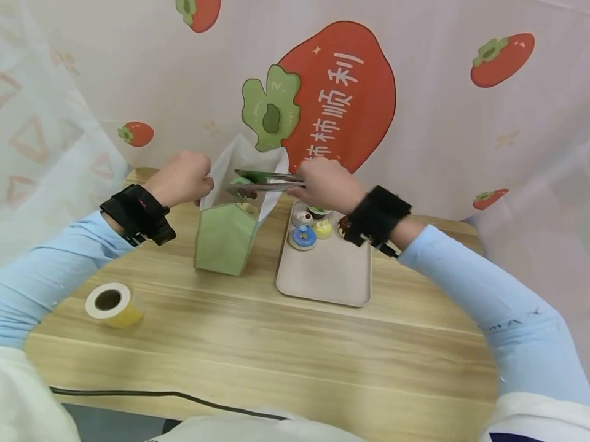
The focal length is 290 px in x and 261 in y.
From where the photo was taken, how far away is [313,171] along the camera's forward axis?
383mm

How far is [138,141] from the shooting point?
0.657m

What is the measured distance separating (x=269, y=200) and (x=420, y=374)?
0.498 m

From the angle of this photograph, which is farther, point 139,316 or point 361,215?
point 139,316

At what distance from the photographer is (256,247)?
2.322 ft

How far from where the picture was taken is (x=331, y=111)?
1.965 feet

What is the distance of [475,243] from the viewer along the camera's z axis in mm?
821

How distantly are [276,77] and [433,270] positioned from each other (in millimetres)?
441

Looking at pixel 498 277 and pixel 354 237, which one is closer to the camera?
pixel 498 277

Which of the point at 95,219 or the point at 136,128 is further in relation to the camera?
the point at 136,128

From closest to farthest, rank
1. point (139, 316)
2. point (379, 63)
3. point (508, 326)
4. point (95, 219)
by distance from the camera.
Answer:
point (508, 326) < point (95, 219) < point (379, 63) < point (139, 316)

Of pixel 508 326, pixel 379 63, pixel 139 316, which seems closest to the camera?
pixel 508 326

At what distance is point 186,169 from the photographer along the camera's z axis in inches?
15.34

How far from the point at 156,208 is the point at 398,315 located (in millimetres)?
546

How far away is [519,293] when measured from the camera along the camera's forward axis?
291 millimetres

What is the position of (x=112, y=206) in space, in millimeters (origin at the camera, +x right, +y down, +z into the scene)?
(-214, -18, 339)

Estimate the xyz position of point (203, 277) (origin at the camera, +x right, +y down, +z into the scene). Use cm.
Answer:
(-20.5, 14.1, 65.0)

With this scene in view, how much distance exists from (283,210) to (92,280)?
463mm

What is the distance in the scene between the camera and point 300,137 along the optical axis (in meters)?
0.652

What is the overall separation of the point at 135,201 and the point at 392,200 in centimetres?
30.1

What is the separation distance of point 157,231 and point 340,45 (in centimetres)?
43.4

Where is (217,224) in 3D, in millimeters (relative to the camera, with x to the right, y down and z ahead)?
(-137, 6, 517)

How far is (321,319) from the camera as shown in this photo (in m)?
0.627
